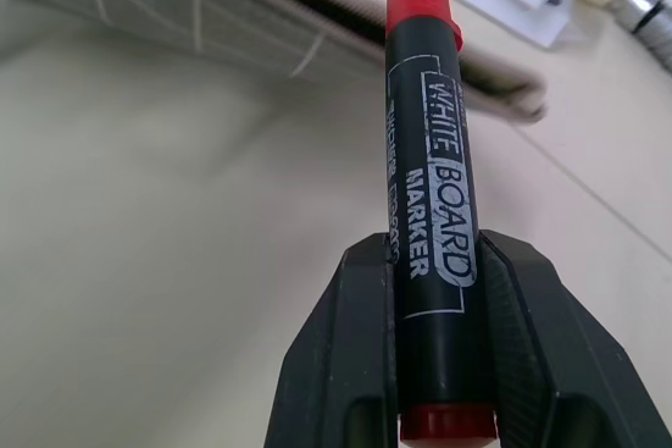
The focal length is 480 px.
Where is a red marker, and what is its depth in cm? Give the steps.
Pixel: (427, 167)
Opposite edges: (388, 203), (473, 197)
Apparent size = √((473 - 388)² + (203 - 197)²) = 85 px
Real size ≈ 1.6 cm
Distance = focal length × real size / apparent size = 480 × 1.6 / 85 = 9.0 cm
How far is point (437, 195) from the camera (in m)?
0.090
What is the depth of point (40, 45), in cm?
18.7
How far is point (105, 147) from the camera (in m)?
0.177
